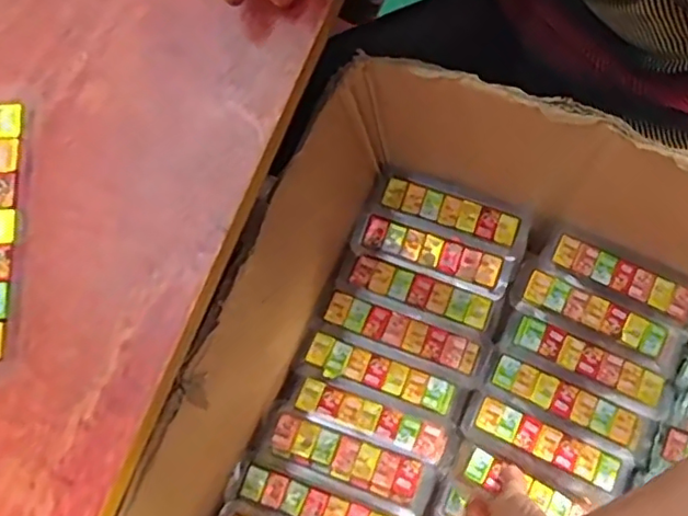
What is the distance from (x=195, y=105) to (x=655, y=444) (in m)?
0.459

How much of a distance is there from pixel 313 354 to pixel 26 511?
0.264 metres

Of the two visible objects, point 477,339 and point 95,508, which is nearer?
point 95,508

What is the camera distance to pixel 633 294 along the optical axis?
49.7cm

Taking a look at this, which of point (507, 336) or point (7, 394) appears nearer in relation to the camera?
point (7, 394)

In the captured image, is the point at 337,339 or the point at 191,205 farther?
the point at 337,339

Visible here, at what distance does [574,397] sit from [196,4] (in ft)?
1.305

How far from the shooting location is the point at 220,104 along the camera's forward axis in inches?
12.29

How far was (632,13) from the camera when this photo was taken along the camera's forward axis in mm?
363

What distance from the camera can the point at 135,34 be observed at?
32.6cm

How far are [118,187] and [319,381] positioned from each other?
0.901 feet

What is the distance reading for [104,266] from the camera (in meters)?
0.307

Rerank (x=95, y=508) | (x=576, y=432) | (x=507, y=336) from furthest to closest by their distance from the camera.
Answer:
(x=507, y=336), (x=576, y=432), (x=95, y=508)

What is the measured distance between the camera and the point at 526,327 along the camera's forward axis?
512 mm

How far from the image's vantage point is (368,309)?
531 millimetres

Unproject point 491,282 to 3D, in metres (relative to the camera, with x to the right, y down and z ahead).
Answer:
(0.126, 0.021, 0.523)

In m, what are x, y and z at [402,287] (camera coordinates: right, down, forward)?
(0.051, 0.025, 0.529)

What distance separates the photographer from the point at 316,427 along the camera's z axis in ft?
1.685

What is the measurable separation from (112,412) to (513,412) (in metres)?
0.329

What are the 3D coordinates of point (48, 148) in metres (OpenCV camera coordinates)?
(-0.138, -0.052, 0.317)

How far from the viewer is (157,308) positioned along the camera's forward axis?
300 millimetres

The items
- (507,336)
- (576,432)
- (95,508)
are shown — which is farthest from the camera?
(507,336)

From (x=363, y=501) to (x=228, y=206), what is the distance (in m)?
0.304
